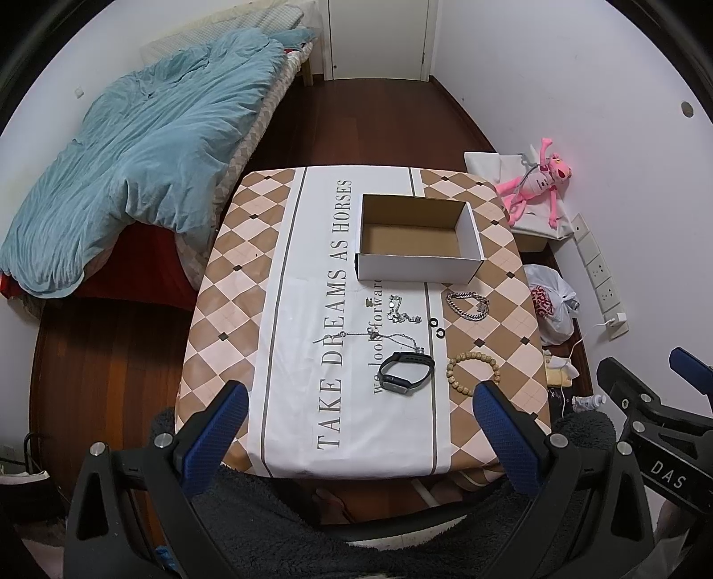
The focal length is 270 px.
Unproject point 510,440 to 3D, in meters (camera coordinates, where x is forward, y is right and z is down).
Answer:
(0.074, 0.052, 0.047)

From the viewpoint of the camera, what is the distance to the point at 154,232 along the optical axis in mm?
449

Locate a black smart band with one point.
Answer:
[405, 372]

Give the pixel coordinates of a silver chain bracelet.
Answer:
(468, 305)

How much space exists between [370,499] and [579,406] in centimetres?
73.8

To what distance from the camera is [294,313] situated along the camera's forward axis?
1.298 feet

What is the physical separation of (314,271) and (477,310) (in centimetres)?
26.3

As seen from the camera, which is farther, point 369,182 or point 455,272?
point 369,182

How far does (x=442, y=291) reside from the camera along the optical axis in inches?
16.18

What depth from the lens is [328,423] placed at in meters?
0.328

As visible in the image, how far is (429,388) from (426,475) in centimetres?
12.3

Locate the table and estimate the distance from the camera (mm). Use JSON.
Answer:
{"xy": [250, 285], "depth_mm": 416}

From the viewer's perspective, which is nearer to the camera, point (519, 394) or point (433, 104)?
point (519, 394)

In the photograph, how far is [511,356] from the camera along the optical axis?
36.3 centimetres

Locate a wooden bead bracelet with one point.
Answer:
(473, 373)

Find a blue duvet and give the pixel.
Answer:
(124, 177)

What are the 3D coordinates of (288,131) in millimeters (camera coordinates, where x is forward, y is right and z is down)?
(1375, -425, -1030)

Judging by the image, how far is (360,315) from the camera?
394mm

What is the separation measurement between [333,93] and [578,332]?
7.207 ft

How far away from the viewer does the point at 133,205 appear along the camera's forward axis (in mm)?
367

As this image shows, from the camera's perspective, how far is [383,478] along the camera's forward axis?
0.309 metres

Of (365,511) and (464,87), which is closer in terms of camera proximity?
(365,511)
